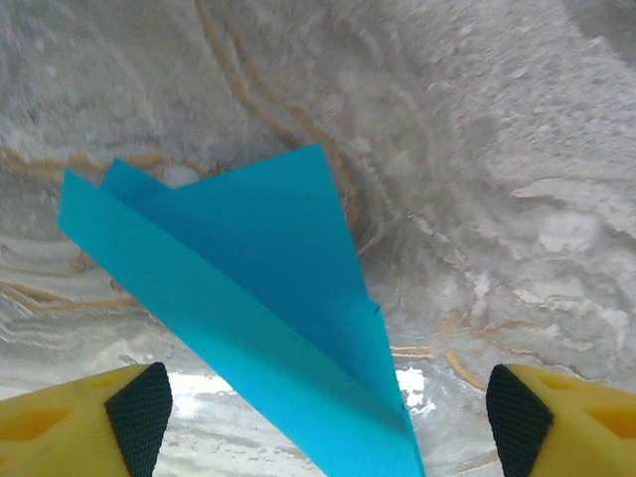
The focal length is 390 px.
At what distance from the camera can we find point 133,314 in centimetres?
12.1

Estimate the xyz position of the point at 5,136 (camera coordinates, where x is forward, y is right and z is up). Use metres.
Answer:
(0.106, -0.088, 0.028)

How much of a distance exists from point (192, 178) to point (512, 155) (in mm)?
105

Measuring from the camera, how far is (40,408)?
0.231 feet

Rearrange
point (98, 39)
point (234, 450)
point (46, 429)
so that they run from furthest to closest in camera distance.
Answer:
point (234, 450) > point (98, 39) > point (46, 429)

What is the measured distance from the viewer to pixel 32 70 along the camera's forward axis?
105mm

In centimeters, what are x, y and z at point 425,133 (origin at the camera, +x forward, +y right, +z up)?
(12.5, 3.3, 3.4)

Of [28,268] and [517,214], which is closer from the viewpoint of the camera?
[28,268]

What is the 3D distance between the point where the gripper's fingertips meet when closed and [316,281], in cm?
3.8

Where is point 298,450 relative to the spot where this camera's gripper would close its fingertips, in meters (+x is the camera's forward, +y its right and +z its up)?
(0.045, -0.010, -0.040)

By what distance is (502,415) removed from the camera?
86 millimetres

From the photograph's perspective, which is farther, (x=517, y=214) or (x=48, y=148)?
(x=517, y=214)

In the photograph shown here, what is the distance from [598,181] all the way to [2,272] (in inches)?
7.73

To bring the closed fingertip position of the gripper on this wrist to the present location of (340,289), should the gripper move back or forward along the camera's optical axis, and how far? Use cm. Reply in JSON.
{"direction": "forward", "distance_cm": 3.2}

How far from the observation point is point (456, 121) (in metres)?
0.126

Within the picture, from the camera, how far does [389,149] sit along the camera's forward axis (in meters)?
0.124

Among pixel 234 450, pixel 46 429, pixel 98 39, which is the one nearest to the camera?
pixel 46 429

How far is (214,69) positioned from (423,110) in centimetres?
6.5

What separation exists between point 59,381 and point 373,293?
0.103 meters

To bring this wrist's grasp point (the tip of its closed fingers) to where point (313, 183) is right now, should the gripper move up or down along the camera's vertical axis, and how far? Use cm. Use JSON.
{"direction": "up", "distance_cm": 5.2}

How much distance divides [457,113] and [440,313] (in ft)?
0.223

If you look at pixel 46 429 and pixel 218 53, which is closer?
pixel 46 429

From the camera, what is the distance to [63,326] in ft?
0.386

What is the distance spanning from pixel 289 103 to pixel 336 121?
1.5 centimetres

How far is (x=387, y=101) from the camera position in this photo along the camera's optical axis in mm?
121

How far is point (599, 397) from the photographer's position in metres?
0.071

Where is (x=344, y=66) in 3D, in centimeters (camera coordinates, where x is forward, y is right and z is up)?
(11.7, 0.6, 5.2)
